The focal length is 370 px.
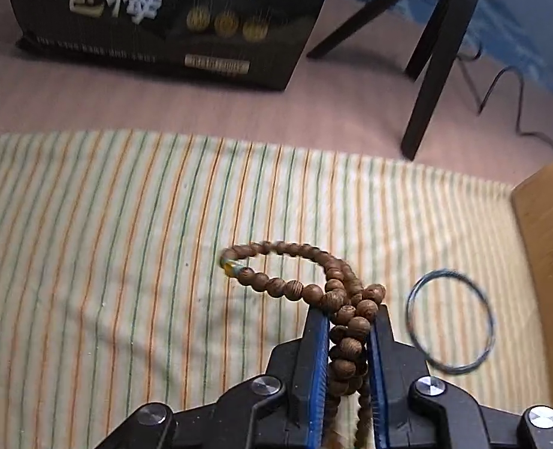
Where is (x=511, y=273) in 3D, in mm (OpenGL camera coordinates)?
(179, -39, -242)

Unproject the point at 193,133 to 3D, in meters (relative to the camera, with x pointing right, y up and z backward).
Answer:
(-0.055, 0.058, -0.231)

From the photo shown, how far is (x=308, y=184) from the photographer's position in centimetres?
23.2

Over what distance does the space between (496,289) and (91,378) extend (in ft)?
0.862

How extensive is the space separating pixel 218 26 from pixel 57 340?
0.208 meters

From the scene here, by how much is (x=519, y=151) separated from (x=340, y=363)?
1.160ft

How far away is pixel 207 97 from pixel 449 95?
252 mm

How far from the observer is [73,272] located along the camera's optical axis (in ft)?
0.559

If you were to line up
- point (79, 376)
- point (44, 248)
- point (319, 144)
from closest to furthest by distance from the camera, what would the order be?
point (79, 376) < point (44, 248) < point (319, 144)

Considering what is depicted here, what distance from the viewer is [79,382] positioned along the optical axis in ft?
0.481

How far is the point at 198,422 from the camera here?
7.4cm

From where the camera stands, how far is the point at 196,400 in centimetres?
15.8

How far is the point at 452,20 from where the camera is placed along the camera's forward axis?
0.210 m

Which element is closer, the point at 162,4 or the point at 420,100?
the point at 162,4

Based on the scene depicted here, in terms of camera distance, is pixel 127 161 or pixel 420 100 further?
pixel 420 100

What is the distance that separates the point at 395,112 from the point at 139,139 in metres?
0.213

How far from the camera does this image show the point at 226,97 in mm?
255

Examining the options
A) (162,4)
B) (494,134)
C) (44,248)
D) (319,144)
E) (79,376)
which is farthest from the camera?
(494,134)

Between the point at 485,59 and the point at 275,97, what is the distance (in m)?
0.357

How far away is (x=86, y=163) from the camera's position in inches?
7.81

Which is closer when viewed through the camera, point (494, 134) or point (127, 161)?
point (127, 161)

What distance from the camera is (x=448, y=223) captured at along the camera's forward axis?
247mm

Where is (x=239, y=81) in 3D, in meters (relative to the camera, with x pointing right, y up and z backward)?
(-0.031, 0.106, -0.261)
